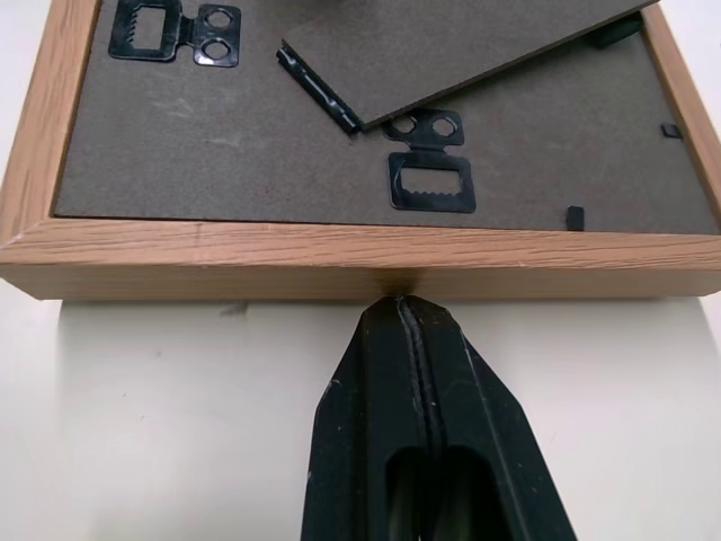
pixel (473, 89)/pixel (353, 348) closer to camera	Pixel (353, 348)
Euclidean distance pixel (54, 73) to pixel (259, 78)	4.3 cm
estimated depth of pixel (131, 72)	9.9 cm
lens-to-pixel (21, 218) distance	8.0 cm
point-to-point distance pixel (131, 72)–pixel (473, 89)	8.2 cm
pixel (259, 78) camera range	10.4 cm
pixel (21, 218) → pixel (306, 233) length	5.2 cm
